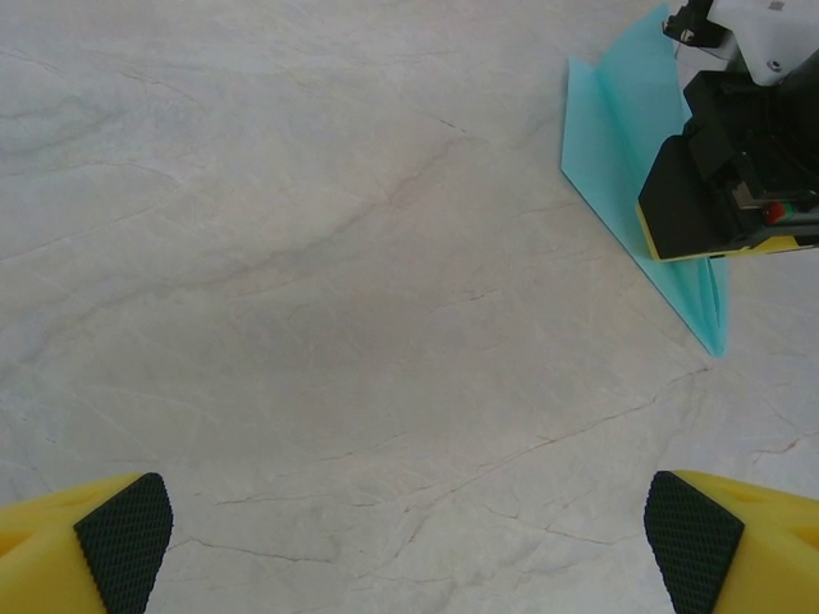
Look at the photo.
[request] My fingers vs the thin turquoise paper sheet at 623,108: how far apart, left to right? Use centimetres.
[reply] 13.8 right
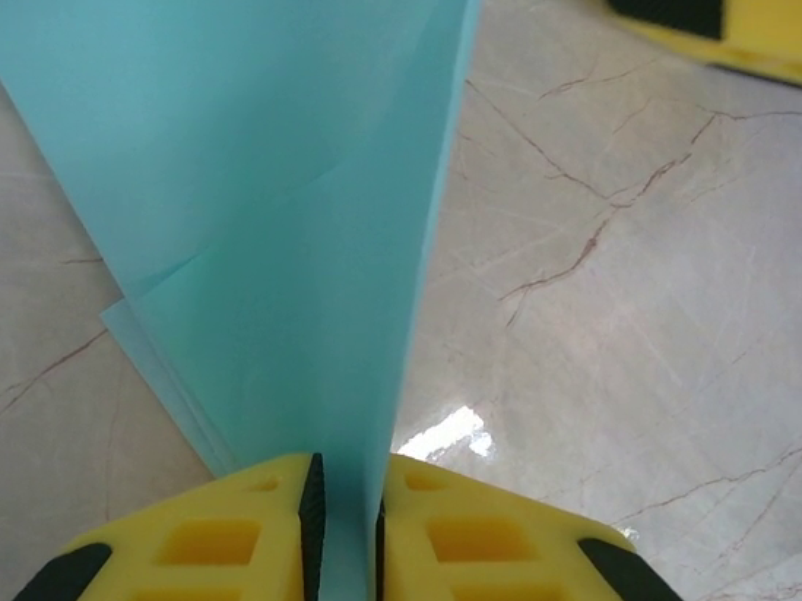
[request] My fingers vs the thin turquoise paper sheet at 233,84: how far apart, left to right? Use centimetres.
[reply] 1.7 left
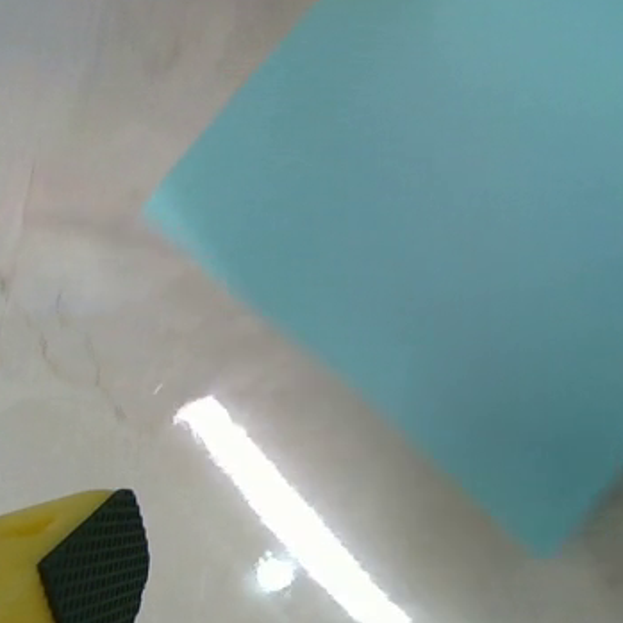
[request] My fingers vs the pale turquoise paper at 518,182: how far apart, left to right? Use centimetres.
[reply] 2.2 right
